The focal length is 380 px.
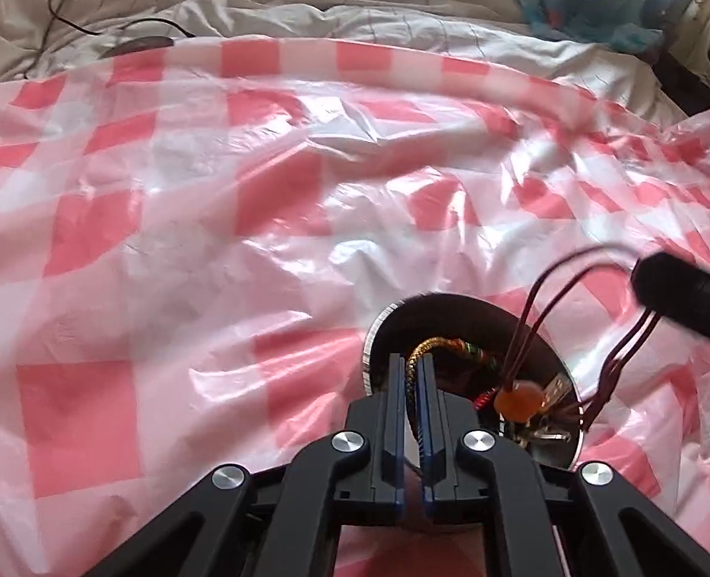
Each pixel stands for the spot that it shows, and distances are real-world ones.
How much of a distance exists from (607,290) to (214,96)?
1.109 feet

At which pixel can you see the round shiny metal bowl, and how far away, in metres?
[372, 343], 0.137 metres

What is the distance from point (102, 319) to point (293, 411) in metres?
0.091

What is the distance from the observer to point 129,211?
0.176 meters

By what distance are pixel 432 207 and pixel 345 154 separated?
0.068 meters

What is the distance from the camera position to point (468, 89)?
35.8 cm

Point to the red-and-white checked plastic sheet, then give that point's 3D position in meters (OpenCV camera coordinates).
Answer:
(170,211), at (-0.093, -0.037, 0.174)

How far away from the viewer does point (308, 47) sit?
31.8cm

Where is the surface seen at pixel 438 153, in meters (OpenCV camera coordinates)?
(0.064, -0.106, 0.283)

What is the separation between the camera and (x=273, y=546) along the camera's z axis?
52 millimetres

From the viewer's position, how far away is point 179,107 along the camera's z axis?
9.89 inches

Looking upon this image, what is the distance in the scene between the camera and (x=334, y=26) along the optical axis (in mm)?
433

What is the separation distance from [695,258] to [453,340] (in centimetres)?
33.0

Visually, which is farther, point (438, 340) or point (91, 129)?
point (91, 129)

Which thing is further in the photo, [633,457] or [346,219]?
[346,219]

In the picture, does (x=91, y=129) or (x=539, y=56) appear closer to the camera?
(x=91, y=129)

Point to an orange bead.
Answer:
[521,399]

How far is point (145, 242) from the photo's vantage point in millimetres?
158

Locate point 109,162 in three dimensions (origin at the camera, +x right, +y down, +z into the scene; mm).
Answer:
(-159, -76, 200)

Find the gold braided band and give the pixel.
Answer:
[437,343]

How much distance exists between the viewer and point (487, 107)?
0.350 m
